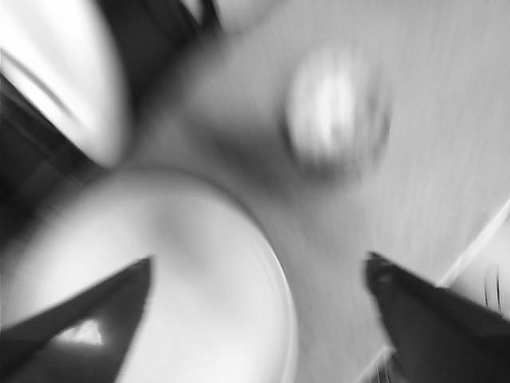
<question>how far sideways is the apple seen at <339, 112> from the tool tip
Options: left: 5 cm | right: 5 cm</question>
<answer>right: 5 cm</answer>
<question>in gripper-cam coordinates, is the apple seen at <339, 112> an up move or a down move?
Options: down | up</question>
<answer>up</answer>
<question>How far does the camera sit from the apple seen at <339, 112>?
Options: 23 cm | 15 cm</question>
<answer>23 cm</answer>
